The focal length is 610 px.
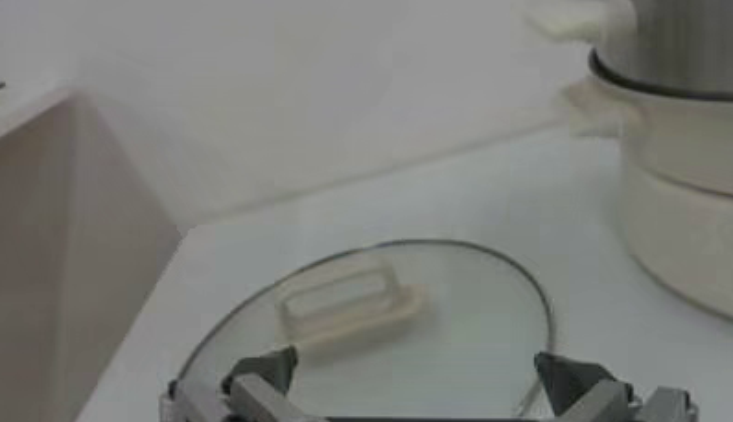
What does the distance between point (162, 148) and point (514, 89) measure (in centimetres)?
41.6

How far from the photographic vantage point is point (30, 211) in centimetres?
76.2

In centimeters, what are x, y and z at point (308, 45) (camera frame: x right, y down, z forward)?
(-6.3, -18.2, 67.1)

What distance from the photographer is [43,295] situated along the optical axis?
0.812 m

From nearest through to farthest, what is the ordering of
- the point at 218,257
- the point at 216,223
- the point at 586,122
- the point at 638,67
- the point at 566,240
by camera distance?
the point at 638,67
the point at 586,122
the point at 566,240
the point at 218,257
the point at 216,223

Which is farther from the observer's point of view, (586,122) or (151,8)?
(151,8)

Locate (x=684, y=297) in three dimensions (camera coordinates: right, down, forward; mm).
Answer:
(210, 57, 389)

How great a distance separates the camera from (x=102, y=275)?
79.8cm

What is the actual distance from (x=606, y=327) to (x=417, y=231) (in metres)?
0.224

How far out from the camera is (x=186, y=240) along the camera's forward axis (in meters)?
0.717

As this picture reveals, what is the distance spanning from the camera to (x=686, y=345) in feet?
1.166

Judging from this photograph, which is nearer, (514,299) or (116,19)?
(514,299)

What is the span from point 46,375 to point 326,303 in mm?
636

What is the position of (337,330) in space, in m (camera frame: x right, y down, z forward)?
(-0.019, 0.082, 0.418)

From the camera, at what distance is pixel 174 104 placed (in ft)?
2.307

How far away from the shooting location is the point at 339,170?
73.1 centimetres

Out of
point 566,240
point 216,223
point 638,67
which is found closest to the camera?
point 638,67

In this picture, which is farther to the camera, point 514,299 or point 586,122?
point 514,299

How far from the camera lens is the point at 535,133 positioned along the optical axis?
684mm

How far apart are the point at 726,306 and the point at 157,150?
609 mm

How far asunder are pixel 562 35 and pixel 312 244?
352mm

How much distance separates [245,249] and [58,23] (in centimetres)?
32.0

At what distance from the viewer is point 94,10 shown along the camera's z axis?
662 mm
